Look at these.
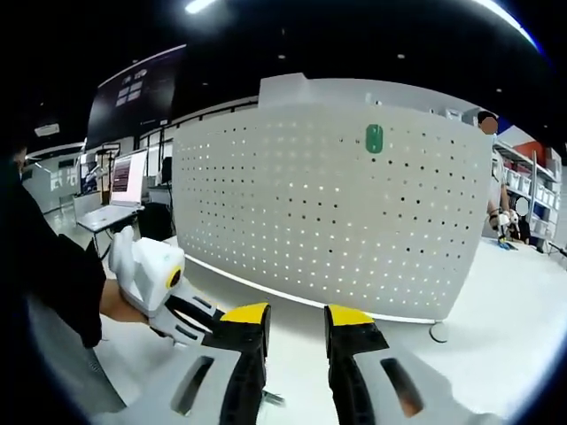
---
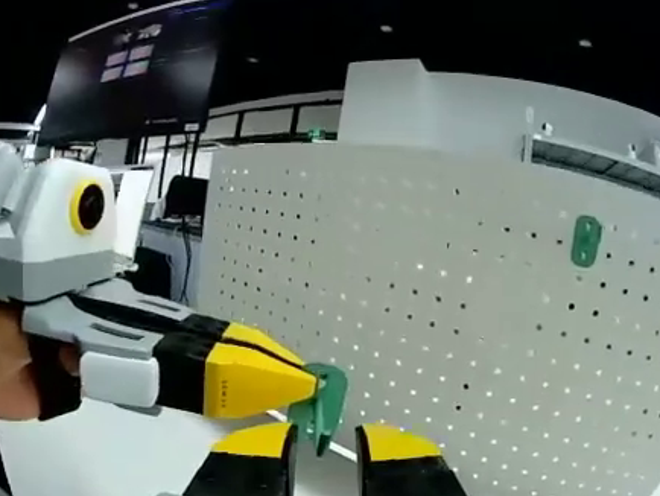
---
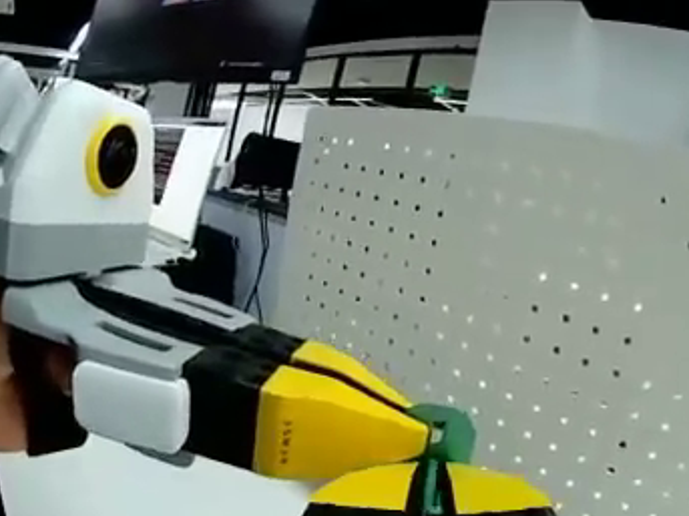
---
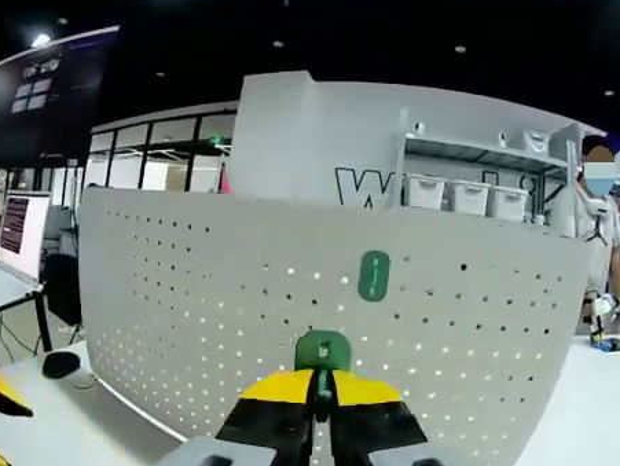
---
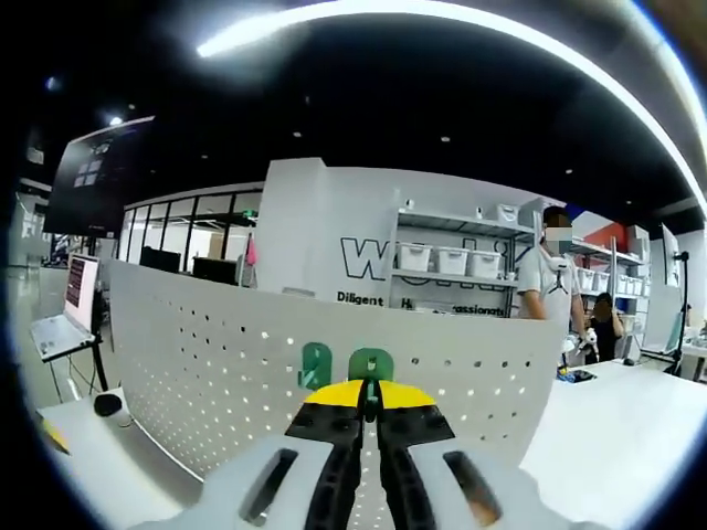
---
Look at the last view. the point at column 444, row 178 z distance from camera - 2540 mm
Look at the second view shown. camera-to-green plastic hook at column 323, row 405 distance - 122 mm
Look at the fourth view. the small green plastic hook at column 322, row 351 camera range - 123 mm
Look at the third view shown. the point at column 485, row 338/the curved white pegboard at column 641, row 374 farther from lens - the point at column 485, row 338
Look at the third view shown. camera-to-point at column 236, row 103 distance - 5796 mm
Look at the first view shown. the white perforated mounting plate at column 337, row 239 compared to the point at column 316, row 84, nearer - the white perforated mounting plate at column 337, row 239
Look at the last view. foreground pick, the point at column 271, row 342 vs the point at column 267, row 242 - the point at column 271, row 342
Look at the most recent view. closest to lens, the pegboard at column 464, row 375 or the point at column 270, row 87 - the pegboard at column 464, row 375
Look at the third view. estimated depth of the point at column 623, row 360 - 243 mm
